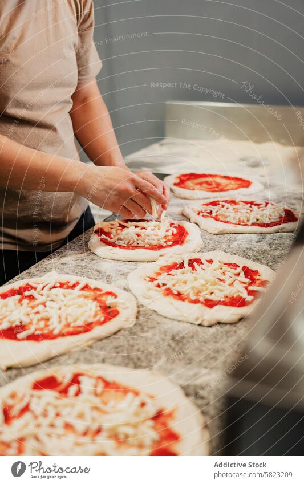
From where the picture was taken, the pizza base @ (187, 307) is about 1.2 metres away.
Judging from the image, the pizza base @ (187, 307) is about 0.3 metres long.
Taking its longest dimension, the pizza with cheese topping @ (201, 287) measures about 0.3 metres.
